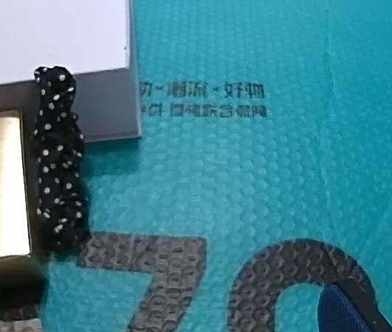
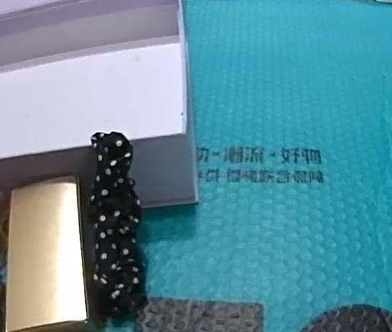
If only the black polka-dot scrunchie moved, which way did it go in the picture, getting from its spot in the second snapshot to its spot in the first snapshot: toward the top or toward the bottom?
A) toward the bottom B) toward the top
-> B
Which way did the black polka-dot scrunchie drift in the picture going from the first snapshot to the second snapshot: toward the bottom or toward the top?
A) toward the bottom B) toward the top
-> A
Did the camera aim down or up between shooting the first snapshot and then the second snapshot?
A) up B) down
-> A
